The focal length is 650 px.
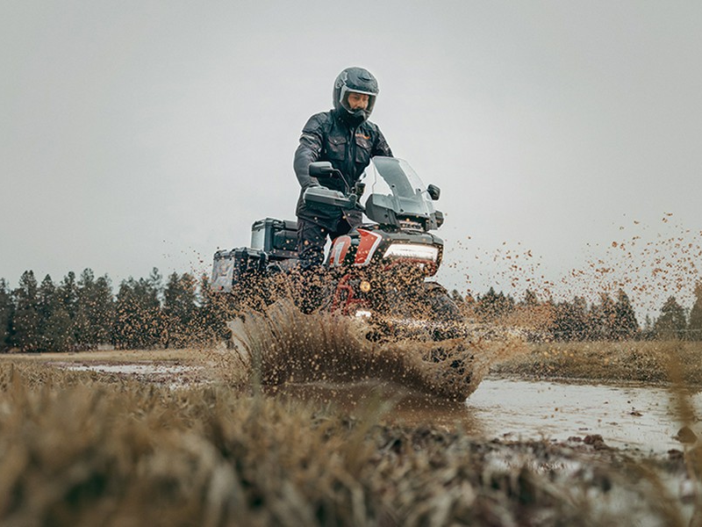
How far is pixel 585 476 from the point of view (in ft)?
7.13

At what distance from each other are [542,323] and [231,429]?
21.3 feet

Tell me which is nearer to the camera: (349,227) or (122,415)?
(122,415)

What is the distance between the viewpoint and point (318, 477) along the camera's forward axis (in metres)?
1.46

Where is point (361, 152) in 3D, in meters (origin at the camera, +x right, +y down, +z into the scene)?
(0.12, -1.32, 7.74)

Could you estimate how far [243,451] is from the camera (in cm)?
164

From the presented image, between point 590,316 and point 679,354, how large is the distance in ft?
14.8

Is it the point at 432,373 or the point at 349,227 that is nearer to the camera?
the point at 432,373

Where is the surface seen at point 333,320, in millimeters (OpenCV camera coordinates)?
(-149, 492, 5635)

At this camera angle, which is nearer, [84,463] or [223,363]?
[84,463]

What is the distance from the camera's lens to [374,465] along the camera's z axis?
180 cm

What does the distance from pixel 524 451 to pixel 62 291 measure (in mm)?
49332

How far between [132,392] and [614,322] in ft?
36.6

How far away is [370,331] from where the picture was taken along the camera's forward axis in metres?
5.54

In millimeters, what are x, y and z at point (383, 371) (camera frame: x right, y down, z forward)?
(293, 960, 5801)

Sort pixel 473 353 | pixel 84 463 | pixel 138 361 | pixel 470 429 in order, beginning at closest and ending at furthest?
pixel 84 463
pixel 470 429
pixel 473 353
pixel 138 361

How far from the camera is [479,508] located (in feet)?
4.74

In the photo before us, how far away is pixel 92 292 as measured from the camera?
52.1 metres

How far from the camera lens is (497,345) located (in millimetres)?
5395

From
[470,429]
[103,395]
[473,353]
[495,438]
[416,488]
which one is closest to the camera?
[416,488]

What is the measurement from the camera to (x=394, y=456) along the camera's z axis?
201 cm

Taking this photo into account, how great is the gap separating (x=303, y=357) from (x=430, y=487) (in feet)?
14.6

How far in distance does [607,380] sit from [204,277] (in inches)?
220
